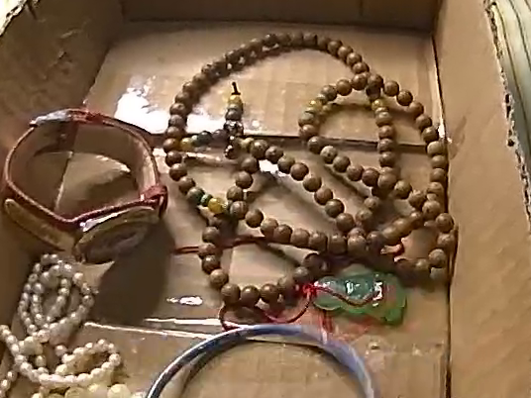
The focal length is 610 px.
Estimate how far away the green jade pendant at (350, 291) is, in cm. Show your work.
True size ≈ 3.2 cm
Endpoints: (313, 285), (406, 301)
Size in pixels = sqrt((406 - 313)^2 + (301 - 285)^2) = 94 px
Distance from the camera = focal length * true size / size in pixels = 610 * 3.2 / 94 = 20.8 cm
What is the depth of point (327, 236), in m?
0.216
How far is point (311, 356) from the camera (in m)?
0.194
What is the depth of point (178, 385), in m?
0.192
